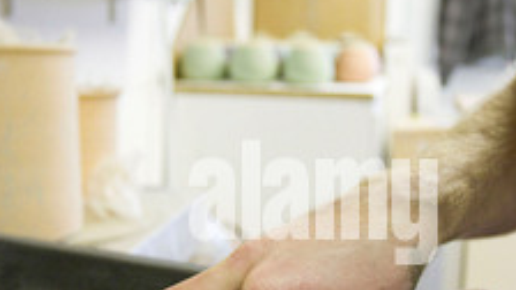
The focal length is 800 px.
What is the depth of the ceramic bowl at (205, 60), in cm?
313.1
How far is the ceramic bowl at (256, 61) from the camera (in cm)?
313.3
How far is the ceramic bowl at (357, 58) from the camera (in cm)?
341.4
